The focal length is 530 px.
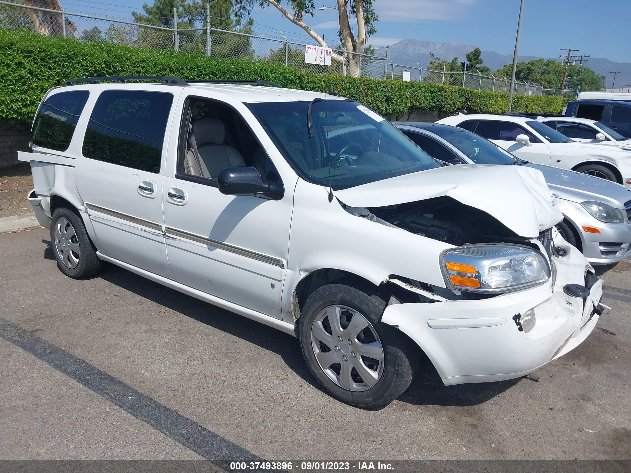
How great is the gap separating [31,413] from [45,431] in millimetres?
245

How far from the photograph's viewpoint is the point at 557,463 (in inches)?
114

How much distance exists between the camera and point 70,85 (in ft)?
17.7

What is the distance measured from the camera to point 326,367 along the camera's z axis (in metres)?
3.43

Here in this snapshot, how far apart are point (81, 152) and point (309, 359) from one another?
3028mm

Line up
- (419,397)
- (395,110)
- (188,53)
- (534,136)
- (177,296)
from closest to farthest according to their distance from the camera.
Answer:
1. (419,397)
2. (177,296)
3. (534,136)
4. (188,53)
5. (395,110)

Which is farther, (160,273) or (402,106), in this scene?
(402,106)

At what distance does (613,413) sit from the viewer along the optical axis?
3369mm

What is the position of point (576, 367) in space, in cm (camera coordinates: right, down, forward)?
(197, 99, 396)

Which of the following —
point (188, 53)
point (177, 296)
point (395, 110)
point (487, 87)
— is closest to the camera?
point (177, 296)

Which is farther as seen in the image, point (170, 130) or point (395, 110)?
point (395, 110)

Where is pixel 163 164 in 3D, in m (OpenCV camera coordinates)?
(-1.20, -0.57, 4.15)

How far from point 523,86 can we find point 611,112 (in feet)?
84.6

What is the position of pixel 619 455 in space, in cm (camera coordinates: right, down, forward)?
(171, 123, 296)

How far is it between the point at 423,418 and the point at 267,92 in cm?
272

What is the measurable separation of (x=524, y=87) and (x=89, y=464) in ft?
135

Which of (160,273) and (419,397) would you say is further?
(160,273)

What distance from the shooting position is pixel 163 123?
166 inches

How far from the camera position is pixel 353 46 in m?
26.5

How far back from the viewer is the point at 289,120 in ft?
12.7

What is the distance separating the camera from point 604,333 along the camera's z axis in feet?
15.0

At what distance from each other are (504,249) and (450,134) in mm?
4232

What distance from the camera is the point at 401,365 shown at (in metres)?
3.07
